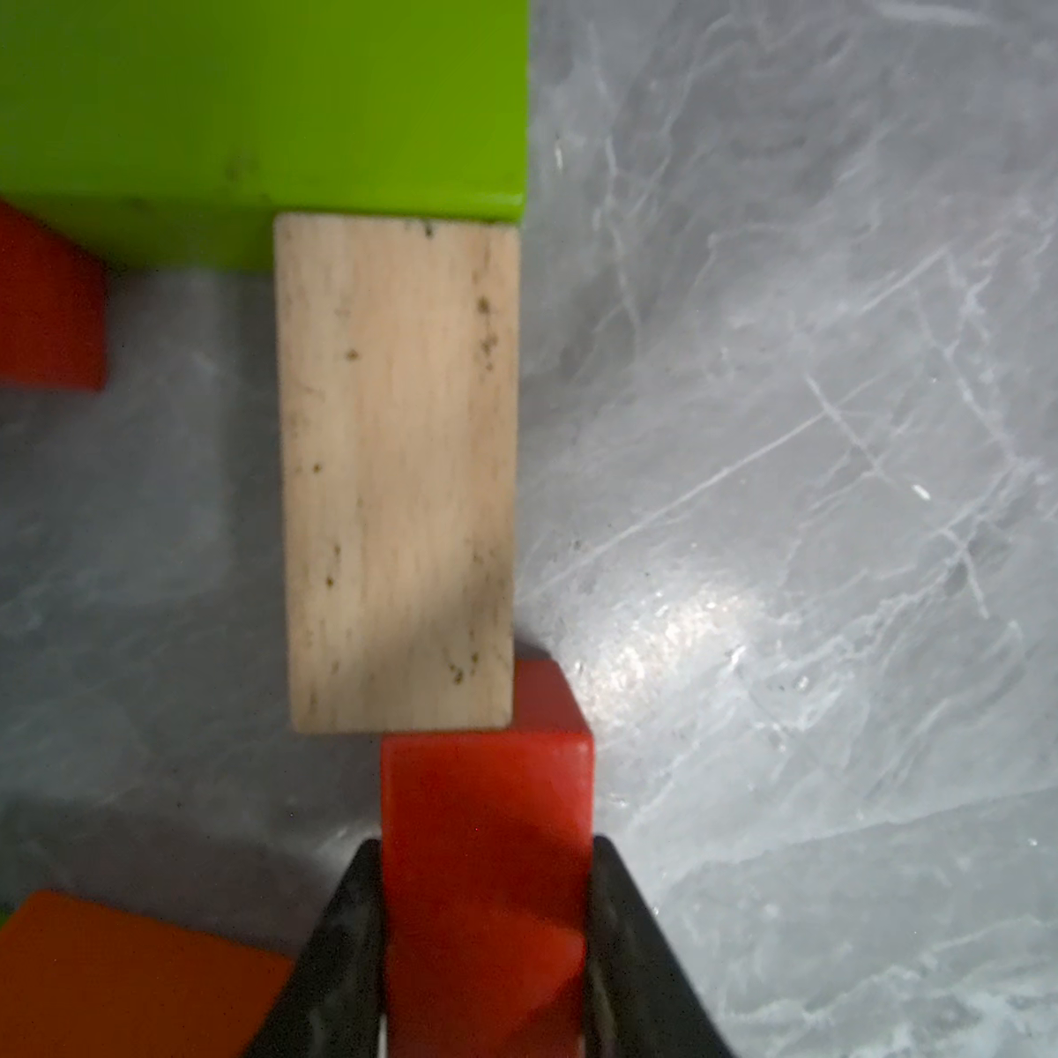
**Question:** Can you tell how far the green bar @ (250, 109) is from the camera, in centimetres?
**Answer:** The depth is 6.6 centimetres.

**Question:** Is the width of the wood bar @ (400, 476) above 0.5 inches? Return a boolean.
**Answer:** True

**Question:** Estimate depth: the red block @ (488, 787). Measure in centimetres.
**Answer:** The depth is 7.9 centimetres.

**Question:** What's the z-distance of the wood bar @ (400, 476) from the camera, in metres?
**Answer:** About 0.073 metres.

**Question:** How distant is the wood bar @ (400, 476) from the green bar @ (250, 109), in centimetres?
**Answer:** It's about 4.1 centimetres.

